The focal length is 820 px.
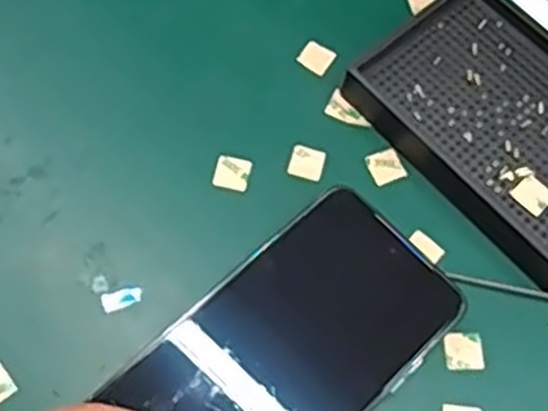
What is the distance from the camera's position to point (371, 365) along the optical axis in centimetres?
33.7

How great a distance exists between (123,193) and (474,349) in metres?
0.17

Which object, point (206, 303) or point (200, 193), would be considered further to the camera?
point (200, 193)

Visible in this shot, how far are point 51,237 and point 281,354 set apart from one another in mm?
115

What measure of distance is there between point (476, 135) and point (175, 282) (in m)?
0.15

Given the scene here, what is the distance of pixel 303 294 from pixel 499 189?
0.335 ft

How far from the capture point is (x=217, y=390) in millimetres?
329

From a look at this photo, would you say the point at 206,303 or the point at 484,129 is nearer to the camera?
the point at 206,303

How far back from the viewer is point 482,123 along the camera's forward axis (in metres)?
0.38

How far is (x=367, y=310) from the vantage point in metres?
0.35

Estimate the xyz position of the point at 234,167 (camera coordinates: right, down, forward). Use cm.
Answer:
(-1.8, -1.8, 38.1)

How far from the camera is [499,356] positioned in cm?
35.4

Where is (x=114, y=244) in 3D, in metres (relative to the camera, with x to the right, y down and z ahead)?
(-0.071, 0.017, 0.366)

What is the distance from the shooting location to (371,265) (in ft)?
1.16

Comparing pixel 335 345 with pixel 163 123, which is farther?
pixel 163 123

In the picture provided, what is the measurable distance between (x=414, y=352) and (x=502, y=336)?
43 millimetres

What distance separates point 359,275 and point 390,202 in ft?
0.15

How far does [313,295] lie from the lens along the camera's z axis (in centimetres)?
34.8

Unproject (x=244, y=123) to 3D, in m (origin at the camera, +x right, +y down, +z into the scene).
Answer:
(-0.014, -0.039, 0.392)

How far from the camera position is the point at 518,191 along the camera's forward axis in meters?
0.37

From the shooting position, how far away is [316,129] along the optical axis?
393 mm
